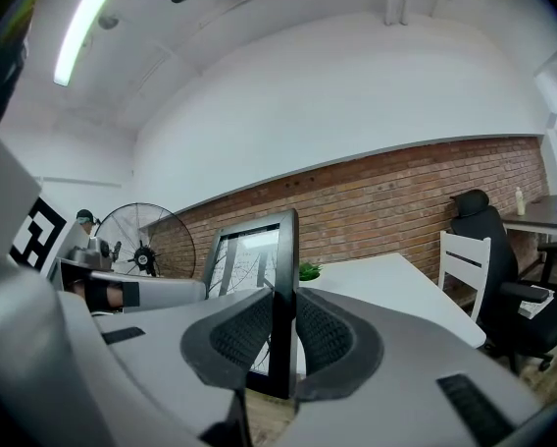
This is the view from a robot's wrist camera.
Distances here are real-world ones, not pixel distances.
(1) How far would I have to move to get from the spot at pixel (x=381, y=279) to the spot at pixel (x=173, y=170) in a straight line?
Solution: Close to 80.8 inches.
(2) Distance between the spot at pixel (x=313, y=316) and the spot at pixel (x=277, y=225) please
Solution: Just about 3.3 inches.
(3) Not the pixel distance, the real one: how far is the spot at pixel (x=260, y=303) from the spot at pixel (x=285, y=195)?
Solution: Just about 42.2 inches.
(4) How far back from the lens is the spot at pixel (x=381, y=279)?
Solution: About 23.6 inches from the camera.
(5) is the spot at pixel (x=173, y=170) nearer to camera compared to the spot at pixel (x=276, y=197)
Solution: no
